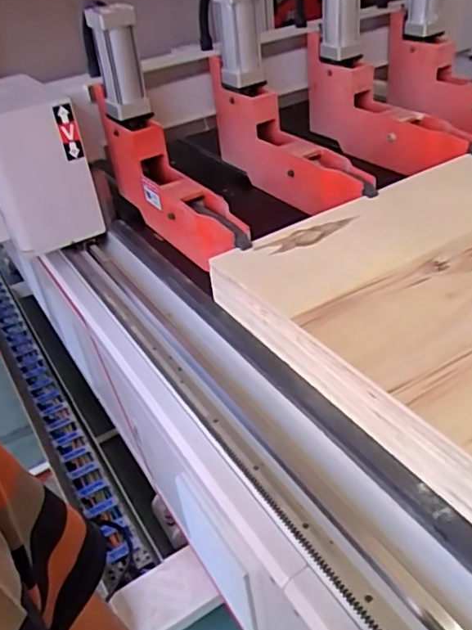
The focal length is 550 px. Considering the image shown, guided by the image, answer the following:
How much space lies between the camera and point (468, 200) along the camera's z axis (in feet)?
4.06

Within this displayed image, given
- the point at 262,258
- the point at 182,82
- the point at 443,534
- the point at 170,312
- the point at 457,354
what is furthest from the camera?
the point at 182,82

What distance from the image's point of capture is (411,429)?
2.440ft

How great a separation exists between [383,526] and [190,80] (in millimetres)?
1322

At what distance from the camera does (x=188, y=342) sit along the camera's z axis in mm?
1165

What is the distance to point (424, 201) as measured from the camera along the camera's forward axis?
4.115 feet

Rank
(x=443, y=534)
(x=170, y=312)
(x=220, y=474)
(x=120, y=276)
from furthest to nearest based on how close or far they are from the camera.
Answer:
(x=120, y=276), (x=170, y=312), (x=220, y=474), (x=443, y=534)

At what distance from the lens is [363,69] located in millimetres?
1637

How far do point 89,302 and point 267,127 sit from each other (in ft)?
2.22

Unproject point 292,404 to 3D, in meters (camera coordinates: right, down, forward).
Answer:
(0.097, 0.154, 0.952)

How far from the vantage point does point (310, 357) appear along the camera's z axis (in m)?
0.92

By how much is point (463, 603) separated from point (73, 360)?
1639 millimetres

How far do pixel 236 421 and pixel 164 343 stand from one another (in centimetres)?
29.3

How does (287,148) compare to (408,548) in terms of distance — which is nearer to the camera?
(408,548)

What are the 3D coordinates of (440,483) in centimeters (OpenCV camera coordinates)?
(27.5, 22.6, 74.0)

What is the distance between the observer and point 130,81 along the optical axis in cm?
134.4

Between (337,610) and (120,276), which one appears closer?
(337,610)

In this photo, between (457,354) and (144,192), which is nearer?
(457,354)

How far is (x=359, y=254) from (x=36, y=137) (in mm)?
871

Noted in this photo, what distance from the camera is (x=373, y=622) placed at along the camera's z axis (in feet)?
2.22

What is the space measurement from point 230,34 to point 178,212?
511 mm

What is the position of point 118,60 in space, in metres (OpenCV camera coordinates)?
(-0.277, -0.599, 1.312)

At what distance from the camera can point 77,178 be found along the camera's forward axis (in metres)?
1.45
